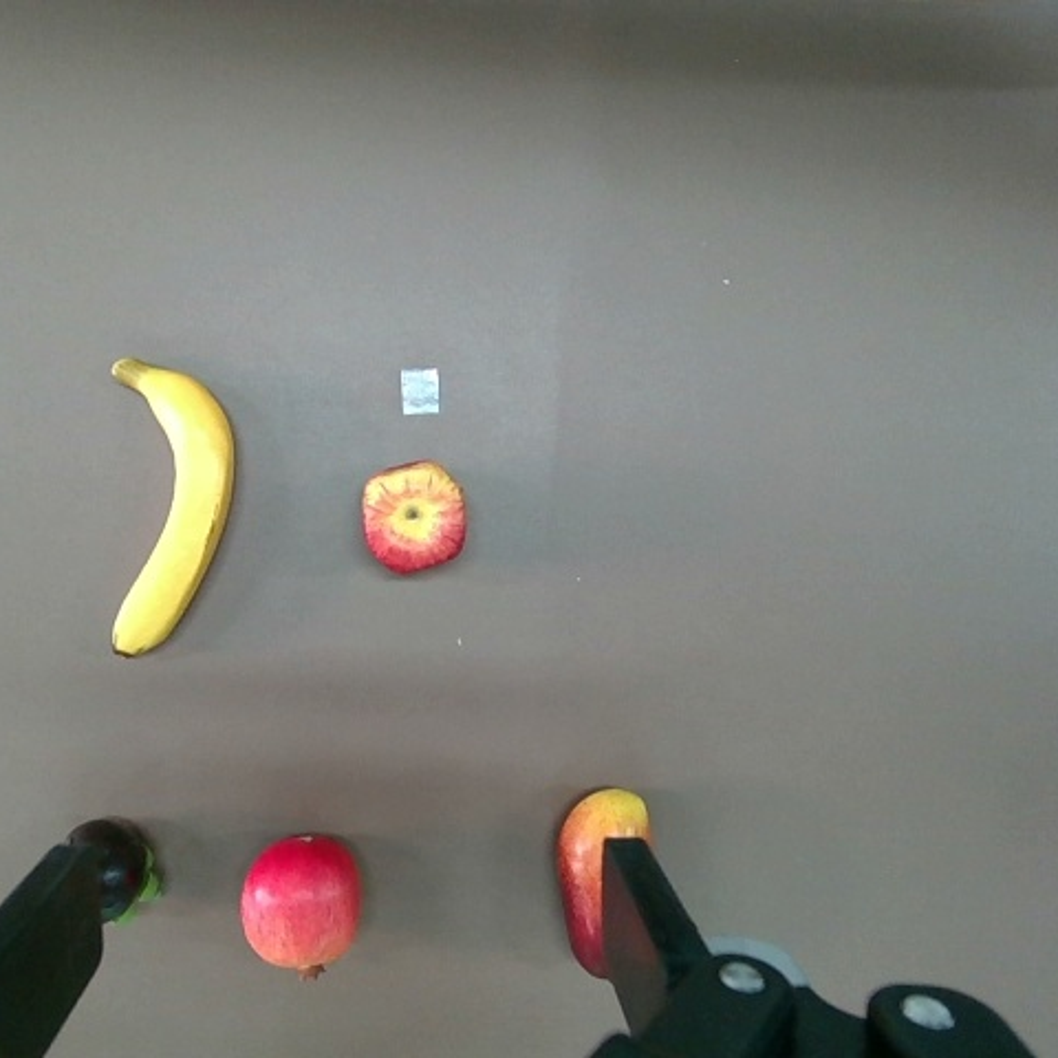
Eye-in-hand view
If the apple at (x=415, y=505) were picked up and set down at the banana, it would have traveled across the image to the left.
Left/right direction to push the banana to the small pale tag: right.
The small pale tag is the target; the vertical direction the pomegranate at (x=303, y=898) needs to travel in the image is up.
In this shot, the vertical image direction of the pomegranate with respect to the apple is down.
